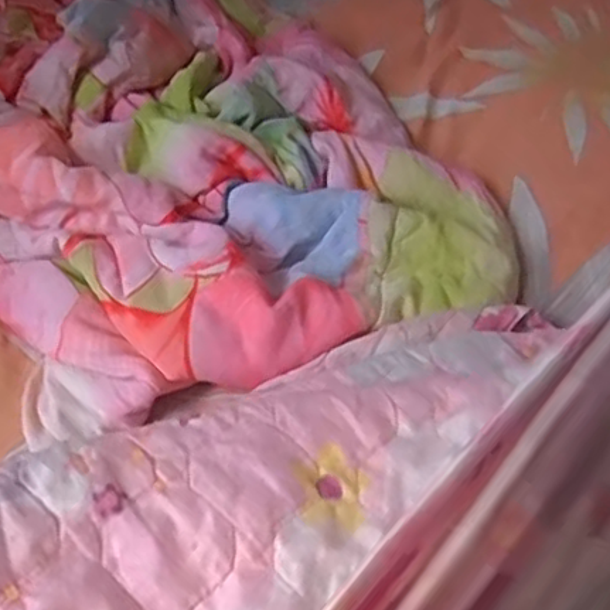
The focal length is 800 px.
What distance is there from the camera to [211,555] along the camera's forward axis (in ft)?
1.550

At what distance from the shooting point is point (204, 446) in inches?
20.36

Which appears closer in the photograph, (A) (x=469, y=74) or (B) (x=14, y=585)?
(B) (x=14, y=585)

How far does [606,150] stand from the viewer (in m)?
0.819

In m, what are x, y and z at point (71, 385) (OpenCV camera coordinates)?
(-0.176, 0.061, 0.605)

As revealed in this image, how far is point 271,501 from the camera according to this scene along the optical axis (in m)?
0.494

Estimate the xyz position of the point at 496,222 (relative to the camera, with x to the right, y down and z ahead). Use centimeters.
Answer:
(16.9, -7.2, 70.9)

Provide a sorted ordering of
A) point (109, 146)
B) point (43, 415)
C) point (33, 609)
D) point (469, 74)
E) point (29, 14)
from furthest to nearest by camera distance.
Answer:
1. point (469, 74)
2. point (29, 14)
3. point (109, 146)
4. point (43, 415)
5. point (33, 609)

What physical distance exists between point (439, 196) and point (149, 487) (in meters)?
0.391

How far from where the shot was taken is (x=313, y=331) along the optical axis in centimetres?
63.7

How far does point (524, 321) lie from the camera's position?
2.151 ft

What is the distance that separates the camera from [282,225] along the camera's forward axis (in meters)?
0.682

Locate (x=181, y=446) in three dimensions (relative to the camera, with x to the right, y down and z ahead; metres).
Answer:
(-0.079, 0.091, 0.517)

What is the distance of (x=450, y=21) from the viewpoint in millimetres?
931

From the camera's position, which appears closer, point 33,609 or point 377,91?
point 33,609

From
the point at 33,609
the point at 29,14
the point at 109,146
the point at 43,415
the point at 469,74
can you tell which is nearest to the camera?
the point at 33,609

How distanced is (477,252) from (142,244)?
0.281 metres

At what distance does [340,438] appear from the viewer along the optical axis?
530 millimetres

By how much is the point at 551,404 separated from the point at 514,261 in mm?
436

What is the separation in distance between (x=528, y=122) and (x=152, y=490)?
1.860 feet

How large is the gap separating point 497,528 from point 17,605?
30.0 centimetres

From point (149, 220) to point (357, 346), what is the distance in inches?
8.01

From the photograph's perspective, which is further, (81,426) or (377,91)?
(377,91)
